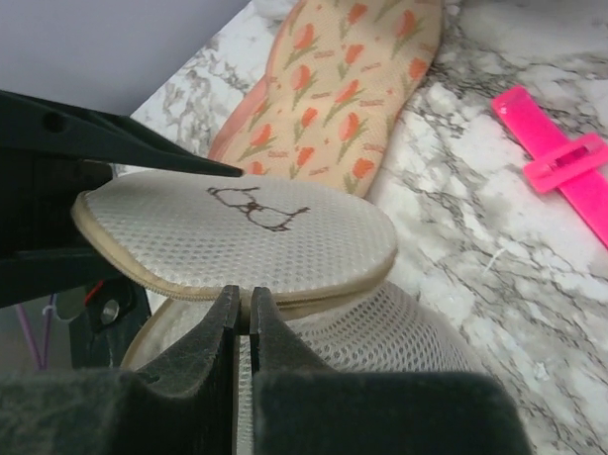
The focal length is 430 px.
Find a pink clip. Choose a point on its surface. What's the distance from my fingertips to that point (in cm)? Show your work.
Where the fingertips would meet: at (246, 293), depth ≈ 14.9 cm
Pink clip: at (564, 163), depth ≈ 29.3 cm
Forward = object depth − fingertip depth = 29.3 − 14.9 = 14.4 cm
Right of the fingertips ≈ 21.3 cm
Down from the fingertips ≈ -7.1 cm
Distance = √(forward² + right² + down²) = √(14.4² + 21.3² + (-7.1)²) = 26.7 cm
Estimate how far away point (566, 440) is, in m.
0.244
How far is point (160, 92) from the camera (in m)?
0.670
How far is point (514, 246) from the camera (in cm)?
30.2
